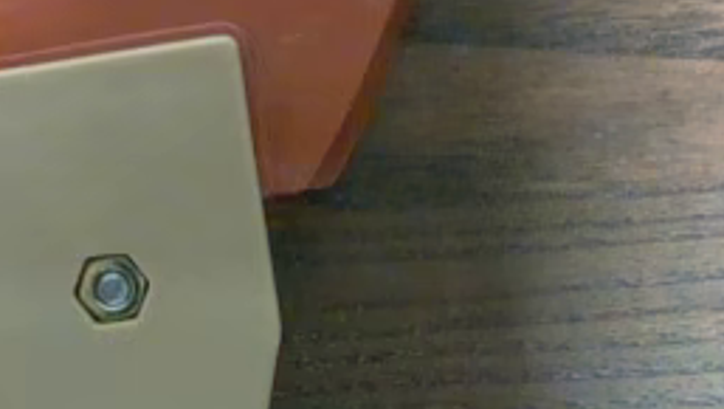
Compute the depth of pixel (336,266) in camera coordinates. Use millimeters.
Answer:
113 millimeters
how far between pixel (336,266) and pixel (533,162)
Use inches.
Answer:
1.1 inches
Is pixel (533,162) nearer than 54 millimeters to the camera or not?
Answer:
No
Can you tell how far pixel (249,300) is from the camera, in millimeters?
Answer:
93 millimeters
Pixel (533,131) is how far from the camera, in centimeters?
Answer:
11.5 centimeters
